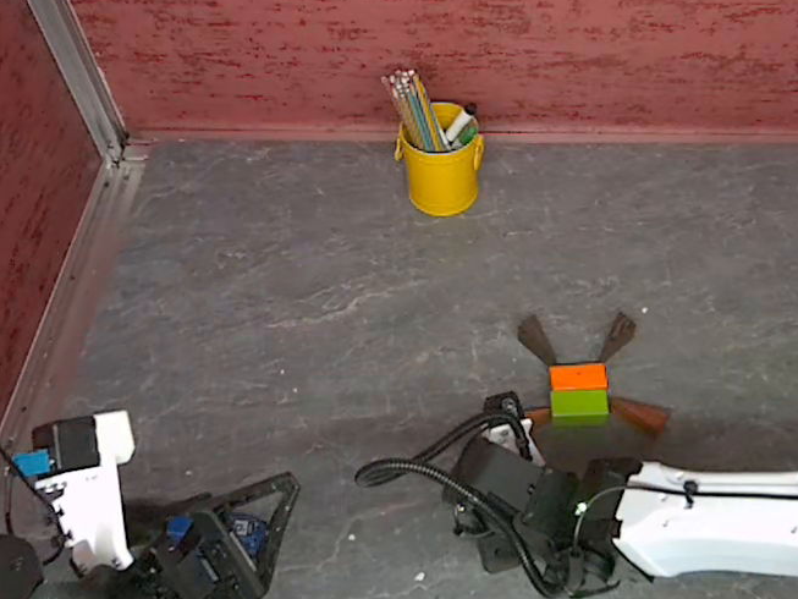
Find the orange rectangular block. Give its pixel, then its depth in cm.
(563, 377), 97.2 cm
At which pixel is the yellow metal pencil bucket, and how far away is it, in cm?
(442, 183), 111.9 cm
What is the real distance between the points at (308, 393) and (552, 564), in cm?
42.6
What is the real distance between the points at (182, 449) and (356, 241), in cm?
32.3
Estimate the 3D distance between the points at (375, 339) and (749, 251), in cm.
47.9
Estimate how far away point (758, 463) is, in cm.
94.0
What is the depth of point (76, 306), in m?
1.100
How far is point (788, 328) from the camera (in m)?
1.048
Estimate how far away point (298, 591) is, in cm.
85.0
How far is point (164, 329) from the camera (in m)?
1.040
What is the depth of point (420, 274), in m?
1.087
